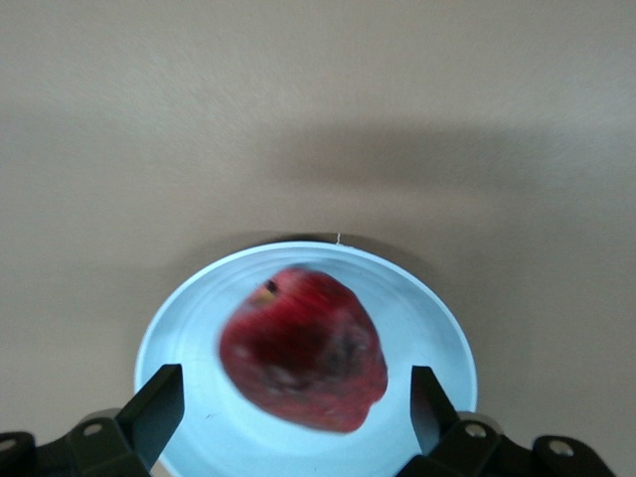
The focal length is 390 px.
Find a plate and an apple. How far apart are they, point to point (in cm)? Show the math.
Plate: pixel (190, 329), depth ≈ 23.0 cm
Apple: pixel (303, 348), depth ≈ 19.9 cm
Gap across the image ≈ 6.9 cm
Depth gap = 23.0 - 19.9 = 3.1 cm
Straight-line distance = √(gap across the image² + depth gap²) = √(6.9² + 3.1²) = 7.6 cm
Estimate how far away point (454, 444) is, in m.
0.10
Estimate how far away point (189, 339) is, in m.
0.23
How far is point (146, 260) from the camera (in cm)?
23.0
